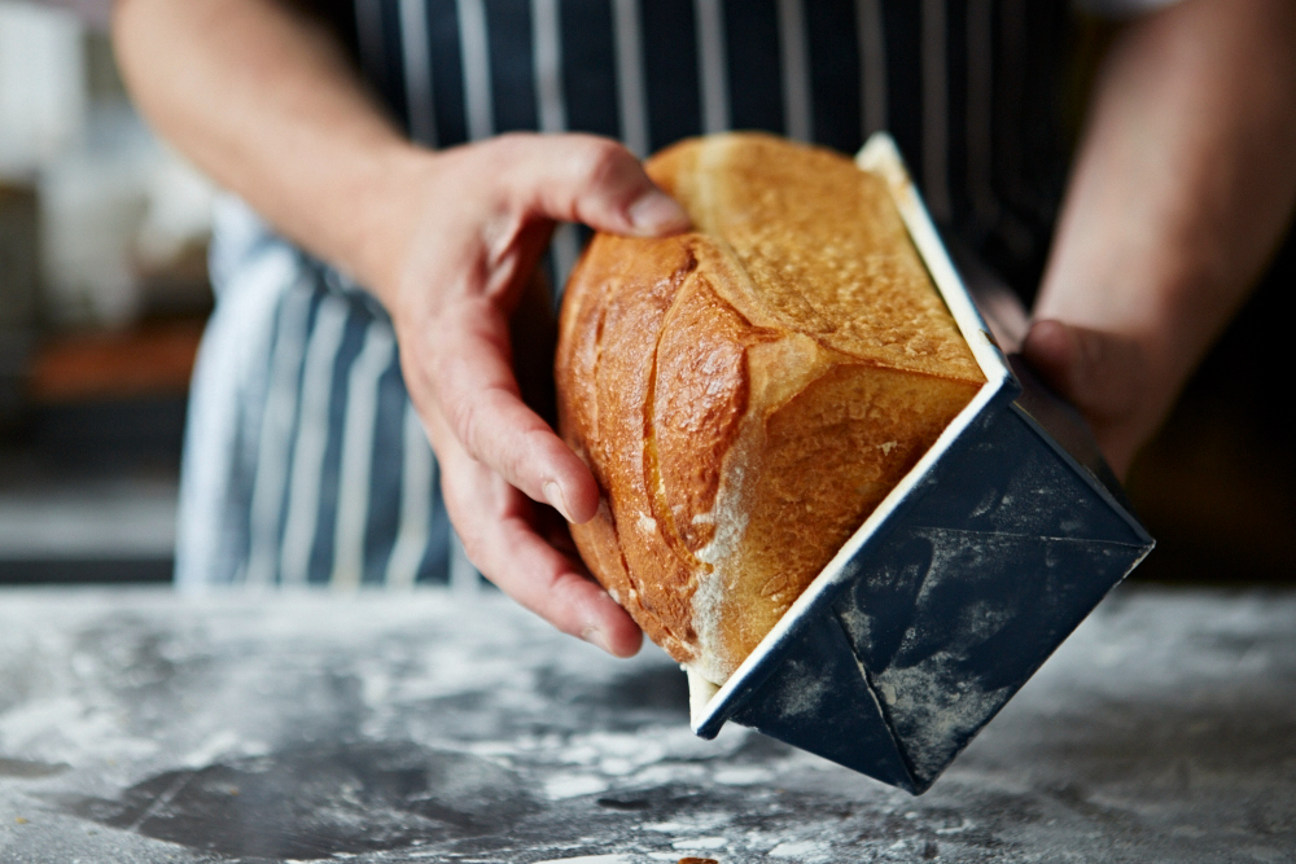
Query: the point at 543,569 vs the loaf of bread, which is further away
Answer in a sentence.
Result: I'd go with the point at 543,569.
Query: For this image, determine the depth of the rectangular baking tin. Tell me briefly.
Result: Depth: 0.437 m.
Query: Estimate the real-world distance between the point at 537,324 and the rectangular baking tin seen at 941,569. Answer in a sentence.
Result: I get 0.215 m.
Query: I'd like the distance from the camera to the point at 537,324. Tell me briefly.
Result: Around 0.590 m.
